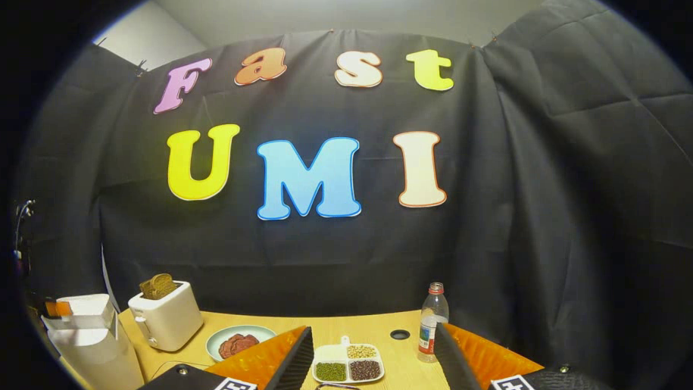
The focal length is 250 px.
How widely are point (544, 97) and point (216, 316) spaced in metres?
1.36

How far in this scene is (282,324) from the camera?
62.7cm

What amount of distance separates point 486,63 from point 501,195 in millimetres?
702

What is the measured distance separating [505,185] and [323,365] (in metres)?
0.81

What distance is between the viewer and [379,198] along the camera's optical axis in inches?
30.87

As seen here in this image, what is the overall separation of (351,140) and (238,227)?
49.9 cm

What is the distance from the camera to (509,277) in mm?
624

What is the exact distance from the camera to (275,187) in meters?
0.78

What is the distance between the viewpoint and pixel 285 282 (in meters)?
0.74

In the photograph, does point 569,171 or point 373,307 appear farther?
point 373,307

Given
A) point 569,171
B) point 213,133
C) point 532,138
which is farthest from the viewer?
point 213,133

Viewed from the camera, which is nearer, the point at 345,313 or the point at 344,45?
the point at 345,313

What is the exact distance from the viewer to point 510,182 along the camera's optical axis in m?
0.69

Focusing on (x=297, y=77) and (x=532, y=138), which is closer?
(x=532, y=138)

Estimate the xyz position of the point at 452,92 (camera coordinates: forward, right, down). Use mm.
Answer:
(842, 406, -483)

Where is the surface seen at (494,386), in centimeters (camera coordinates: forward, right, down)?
(4.7, 5.1, 7.5)

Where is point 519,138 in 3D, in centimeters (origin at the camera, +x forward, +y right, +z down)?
(64.7, 56.3, -23.9)

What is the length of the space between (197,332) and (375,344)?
0.54 metres

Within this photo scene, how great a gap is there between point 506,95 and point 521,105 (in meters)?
0.11

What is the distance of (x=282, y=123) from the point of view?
0.81m

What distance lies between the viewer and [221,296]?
2.381ft

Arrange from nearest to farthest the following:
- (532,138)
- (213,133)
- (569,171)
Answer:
1. (569,171)
2. (532,138)
3. (213,133)

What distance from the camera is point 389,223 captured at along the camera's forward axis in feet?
2.54
